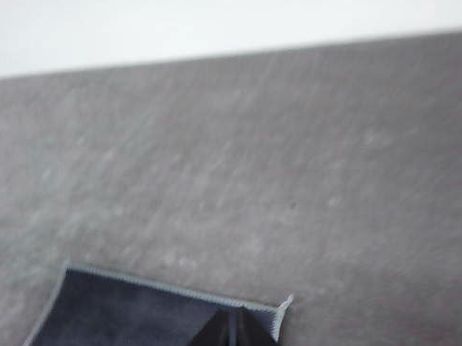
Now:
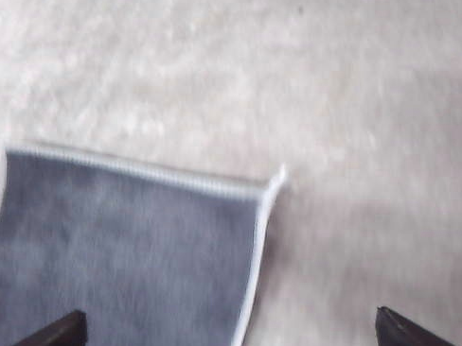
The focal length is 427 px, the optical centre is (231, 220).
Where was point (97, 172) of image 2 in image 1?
[143, 290]
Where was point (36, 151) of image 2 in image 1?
[90, 271]
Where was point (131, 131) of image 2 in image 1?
[169, 264]
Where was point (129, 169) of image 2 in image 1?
[169, 290]
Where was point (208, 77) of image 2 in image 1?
[231, 235]
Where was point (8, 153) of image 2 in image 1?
[69, 270]
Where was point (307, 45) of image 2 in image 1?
[297, 226]
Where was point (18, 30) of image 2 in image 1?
[68, 182]
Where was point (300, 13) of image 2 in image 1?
[292, 207]
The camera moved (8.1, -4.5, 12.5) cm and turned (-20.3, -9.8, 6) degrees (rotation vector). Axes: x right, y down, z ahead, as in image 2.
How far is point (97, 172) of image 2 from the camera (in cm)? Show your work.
Same point in image 1: (143, 290)
Lens distortion: small
Without the rotation = (143, 290) rotated by (20.3, 9.8, -6) degrees = (217, 142)
Parallax in x = 217 - 97 = 120 px
Pixels from centre = 217 - 231 = -14 px
Depth = (focal length × move right - pixels from centre × move ahead) / parallax = (427 × 8.1 - (-14) × 12.5) / 120 = (3458.7 - (-175)) / 120 = 3633.7 / 120 = 30.3 cm
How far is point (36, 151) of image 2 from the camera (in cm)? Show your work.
Same point in image 1: (90, 271)
Lens distortion: small
Without the rotation = (90, 271) rotated by (20.3, 9.8, -6) degrees = (164, 129)
Parallax in x = 164 - 36 = 128 px
Pixels from centre = 164 - 231 = -67 px
Depth = (focal length × move right - pixels from centre × move ahead) / parallax = (427 × 8.1 - (-67) × 12.5) / 128 = (3458.7 - (-837.5)) / 128 = 4296.2 / 128 = 33.6 cm
